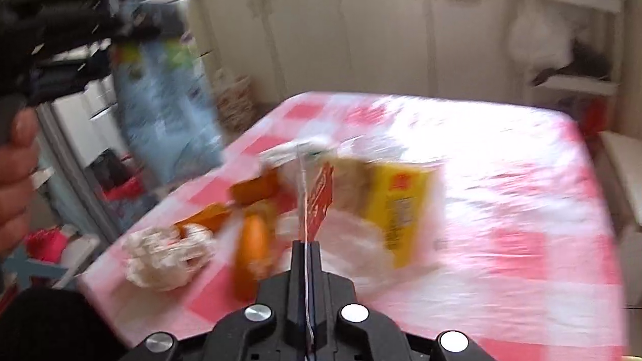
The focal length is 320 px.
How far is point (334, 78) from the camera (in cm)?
135.5
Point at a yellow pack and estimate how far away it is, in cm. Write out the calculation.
Position in the image: (396, 211)
Opposite edges: (389, 251), (403, 164)
Size in the image = √((403 - 389)² + (251 - 164)²) = 88 px
Actual size ≈ 7.1 cm
Distance = focal length × actual size / size in the image = 320 × 7.1 / 88 = 25.8 cm
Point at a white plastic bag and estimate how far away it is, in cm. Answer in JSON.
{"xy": [352, 241], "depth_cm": 23.1}
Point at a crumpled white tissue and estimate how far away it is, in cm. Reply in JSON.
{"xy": [164, 259], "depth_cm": 23.3}
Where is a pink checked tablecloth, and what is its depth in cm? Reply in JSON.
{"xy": [511, 190], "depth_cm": 27.2}
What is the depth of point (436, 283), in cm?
21.4
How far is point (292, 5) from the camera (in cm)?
122.4
